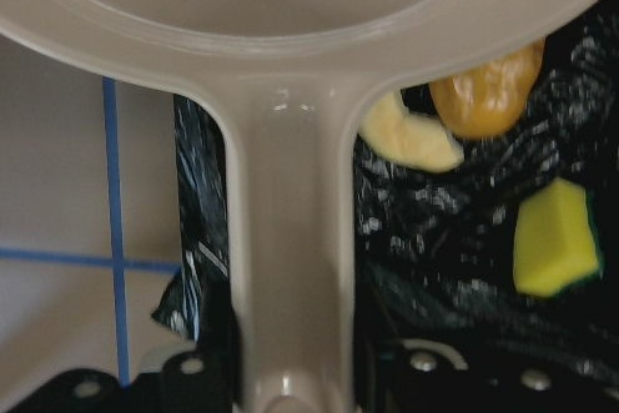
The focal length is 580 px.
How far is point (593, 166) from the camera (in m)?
0.41
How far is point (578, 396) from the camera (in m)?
0.10
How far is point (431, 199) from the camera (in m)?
0.42
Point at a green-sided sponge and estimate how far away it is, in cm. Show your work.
Pixel: (557, 255)
Opposite edges: (540, 191), (561, 288)
Apparent span = sqrt((561 - 540)**2 + (288 - 191)**2) = 99 px
True span ~ 7.0 cm
Distance from the camera = focal length * true span / apparent span = 580 * 7.0 / 99 = 41.0 cm
